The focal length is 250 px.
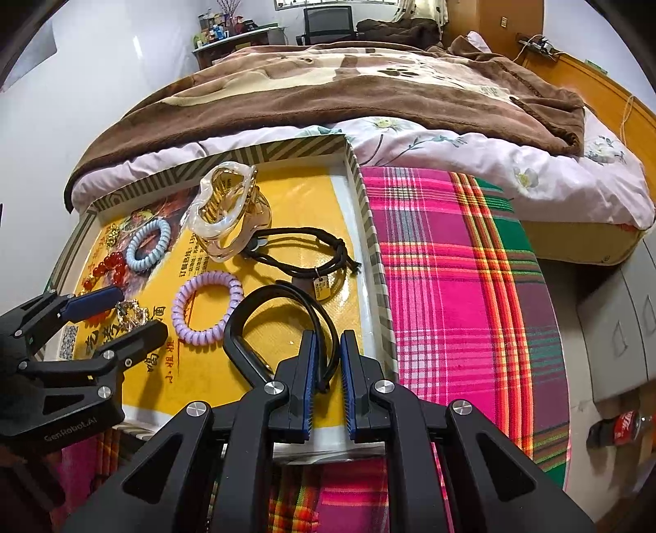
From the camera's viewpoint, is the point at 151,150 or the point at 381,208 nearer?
the point at 381,208

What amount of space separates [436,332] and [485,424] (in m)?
0.085

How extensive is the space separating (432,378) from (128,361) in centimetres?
17.1

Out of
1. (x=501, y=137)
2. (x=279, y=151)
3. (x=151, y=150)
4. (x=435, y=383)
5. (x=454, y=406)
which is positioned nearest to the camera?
(x=454, y=406)

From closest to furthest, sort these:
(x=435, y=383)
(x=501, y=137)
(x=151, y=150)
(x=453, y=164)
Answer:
1. (x=435, y=383)
2. (x=453, y=164)
3. (x=501, y=137)
4. (x=151, y=150)

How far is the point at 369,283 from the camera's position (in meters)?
0.147

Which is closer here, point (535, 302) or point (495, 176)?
point (535, 302)

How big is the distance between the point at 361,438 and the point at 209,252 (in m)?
0.141

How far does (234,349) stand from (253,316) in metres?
0.032

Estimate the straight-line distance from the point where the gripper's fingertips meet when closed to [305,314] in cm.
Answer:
2.6

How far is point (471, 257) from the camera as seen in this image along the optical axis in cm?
16.1

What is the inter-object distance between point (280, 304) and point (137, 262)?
5.44 inches

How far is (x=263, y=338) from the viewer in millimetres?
141

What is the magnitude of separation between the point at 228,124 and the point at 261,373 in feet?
1.590

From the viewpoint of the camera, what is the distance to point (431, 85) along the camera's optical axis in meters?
0.523

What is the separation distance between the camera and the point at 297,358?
0.097 meters

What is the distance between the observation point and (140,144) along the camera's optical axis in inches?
16.25

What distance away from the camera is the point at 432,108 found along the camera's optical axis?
44.0cm

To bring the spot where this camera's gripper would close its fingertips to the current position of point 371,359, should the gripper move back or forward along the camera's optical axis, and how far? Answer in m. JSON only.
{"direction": "back", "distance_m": 0.032}

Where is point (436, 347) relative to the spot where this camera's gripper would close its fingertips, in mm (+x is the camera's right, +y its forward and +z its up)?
(62, 2, -5)

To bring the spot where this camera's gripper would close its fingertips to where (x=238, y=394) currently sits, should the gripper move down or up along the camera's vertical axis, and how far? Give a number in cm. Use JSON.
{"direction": "down", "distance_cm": 3.0}

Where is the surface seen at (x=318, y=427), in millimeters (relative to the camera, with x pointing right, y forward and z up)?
(-4, 112, -78)

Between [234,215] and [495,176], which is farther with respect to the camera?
[495,176]

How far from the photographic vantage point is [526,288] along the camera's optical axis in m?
0.143

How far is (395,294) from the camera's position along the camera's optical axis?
15.2 centimetres

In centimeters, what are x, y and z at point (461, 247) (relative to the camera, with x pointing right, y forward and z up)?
(10.0, 16.6, 2.0)

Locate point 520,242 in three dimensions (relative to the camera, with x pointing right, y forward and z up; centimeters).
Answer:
(16.3, 16.4, 2.7)
